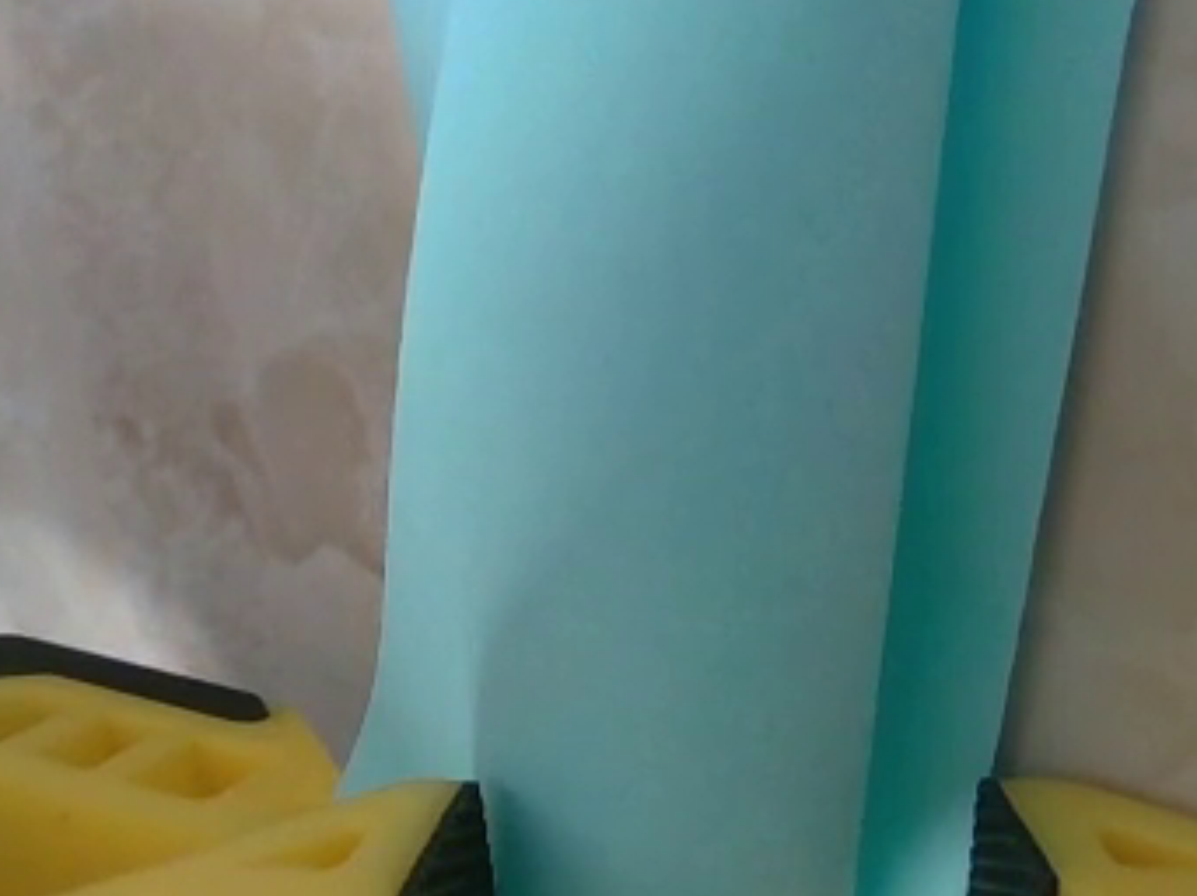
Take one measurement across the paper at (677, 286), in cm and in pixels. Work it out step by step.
True span: about 4.1 cm
Opposite edges: (417, 238), (1064, 359)
Apparent span = sqrt((1064 - 417)^2 + (359 - 238)^2) = 658 px
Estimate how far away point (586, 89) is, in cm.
7.5
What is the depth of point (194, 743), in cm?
13.2
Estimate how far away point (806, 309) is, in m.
0.074
